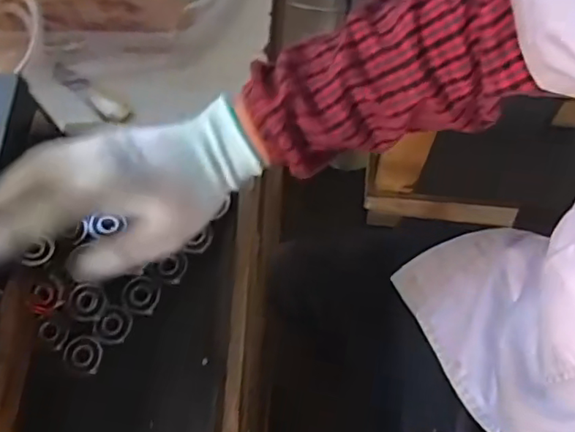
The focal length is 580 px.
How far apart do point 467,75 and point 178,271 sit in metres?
0.27

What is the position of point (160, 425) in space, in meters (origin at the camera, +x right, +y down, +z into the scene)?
(-0.112, 0.185, 0.515)

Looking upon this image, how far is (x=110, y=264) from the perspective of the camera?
0.38m

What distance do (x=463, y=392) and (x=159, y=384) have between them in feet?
0.88

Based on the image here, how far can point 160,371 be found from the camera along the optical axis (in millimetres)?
539

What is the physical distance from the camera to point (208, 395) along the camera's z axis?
1.768 feet

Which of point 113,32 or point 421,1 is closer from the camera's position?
point 421,1

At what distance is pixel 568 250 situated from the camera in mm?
291

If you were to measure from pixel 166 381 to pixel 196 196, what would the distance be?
224 millimetres

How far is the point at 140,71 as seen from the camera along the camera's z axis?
58.6cm

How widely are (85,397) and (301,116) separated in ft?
1.03

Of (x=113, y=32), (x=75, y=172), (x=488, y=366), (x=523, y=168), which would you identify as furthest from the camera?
(x=523, y=168)

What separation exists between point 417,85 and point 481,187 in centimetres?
77.3

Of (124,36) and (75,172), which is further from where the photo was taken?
(124,36)

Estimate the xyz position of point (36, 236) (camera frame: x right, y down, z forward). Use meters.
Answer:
(-0.152, 0.013, 0.353)

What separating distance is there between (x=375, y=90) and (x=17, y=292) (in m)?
0.32

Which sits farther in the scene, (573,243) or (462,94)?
(462,94)

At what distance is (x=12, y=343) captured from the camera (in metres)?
0.47

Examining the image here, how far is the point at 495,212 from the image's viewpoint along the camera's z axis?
44.30 inches

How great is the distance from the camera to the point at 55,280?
474mm

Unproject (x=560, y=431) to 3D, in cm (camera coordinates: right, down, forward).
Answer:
(14.3, 11.3, 30.5)

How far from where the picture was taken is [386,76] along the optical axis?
38.8cm

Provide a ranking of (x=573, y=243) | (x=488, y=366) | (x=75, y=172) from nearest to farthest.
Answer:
(x=573, y=243) < (x=75, y=172) < (x=488, y=366)
